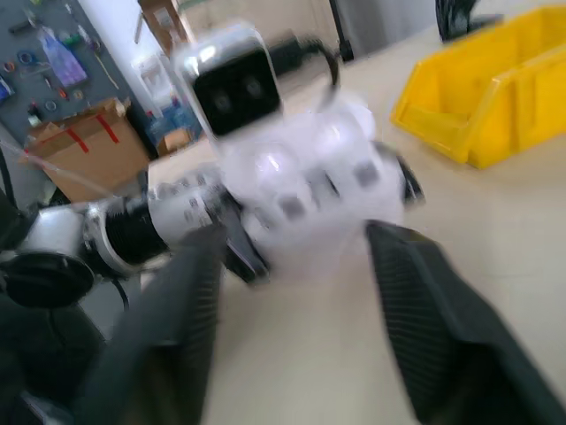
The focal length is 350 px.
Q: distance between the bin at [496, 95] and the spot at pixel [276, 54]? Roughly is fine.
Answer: About 0.18 metres.
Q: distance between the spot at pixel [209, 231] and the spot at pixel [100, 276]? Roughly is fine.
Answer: About 0.22 metres.
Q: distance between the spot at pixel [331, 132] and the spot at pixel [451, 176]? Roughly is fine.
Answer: About 0.23 metres.
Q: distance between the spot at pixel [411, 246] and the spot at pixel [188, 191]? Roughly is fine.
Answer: About 0.22 metres.
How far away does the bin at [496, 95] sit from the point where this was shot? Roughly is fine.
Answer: About 0.26 metres.
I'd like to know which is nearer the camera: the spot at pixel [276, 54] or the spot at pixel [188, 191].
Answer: The spot at pixel [276, 54].
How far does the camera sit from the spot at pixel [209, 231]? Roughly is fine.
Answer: About 0.11 metres.
